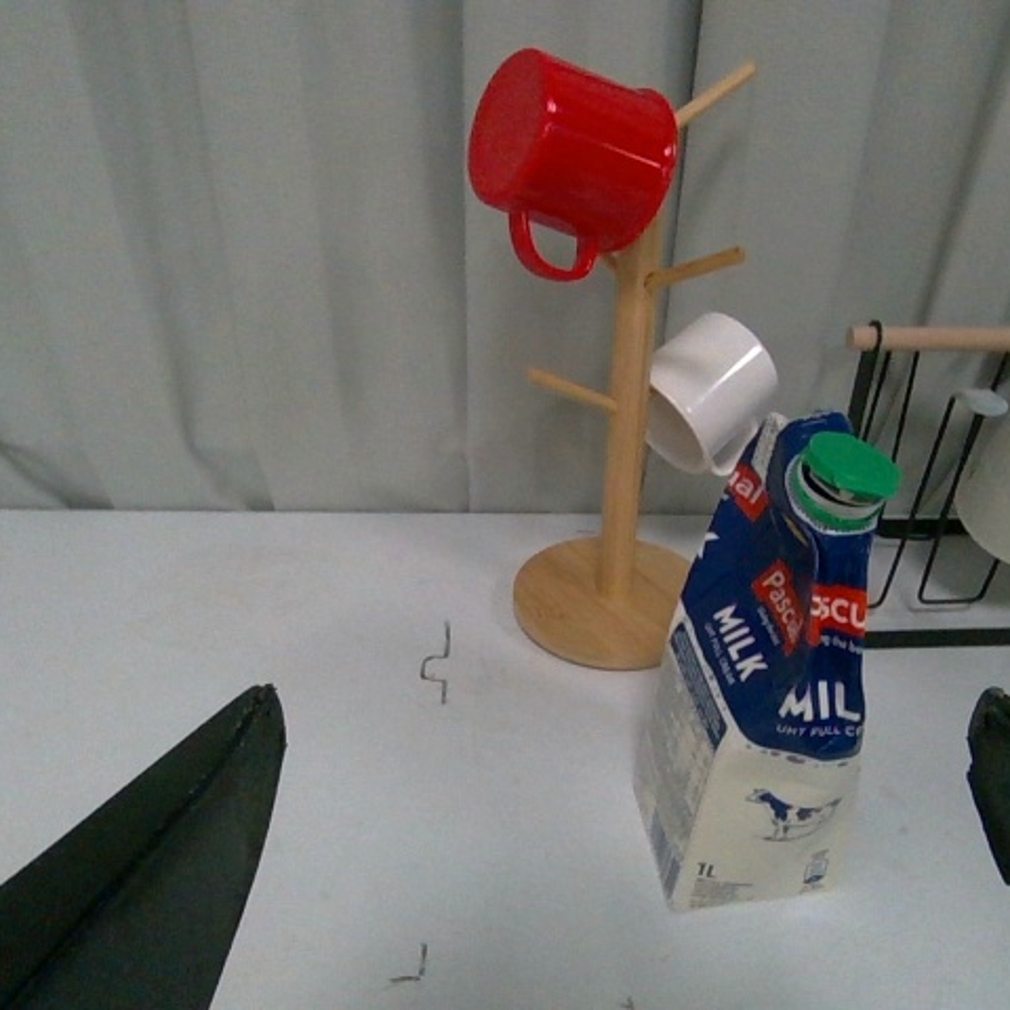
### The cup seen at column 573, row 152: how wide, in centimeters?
9.1cm

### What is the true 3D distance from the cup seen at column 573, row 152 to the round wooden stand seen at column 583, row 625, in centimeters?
27.0cm

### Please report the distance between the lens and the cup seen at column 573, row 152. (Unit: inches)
13.6in

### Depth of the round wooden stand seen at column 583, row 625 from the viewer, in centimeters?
50.8cm

